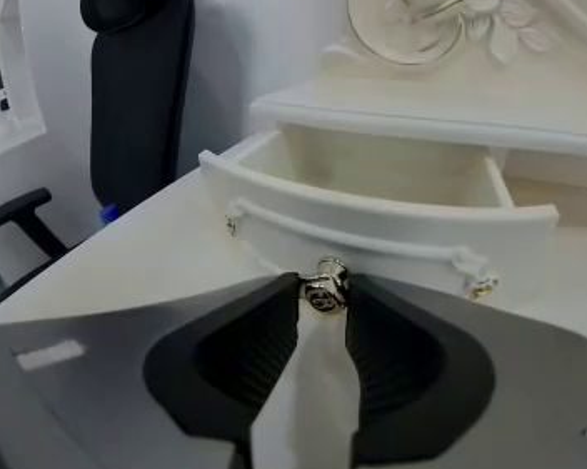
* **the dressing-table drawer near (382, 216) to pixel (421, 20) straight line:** 0.198 m
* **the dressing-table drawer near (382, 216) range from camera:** 0.100 m
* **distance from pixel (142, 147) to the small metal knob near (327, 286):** 0.411 m
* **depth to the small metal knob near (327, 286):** 0.114 m
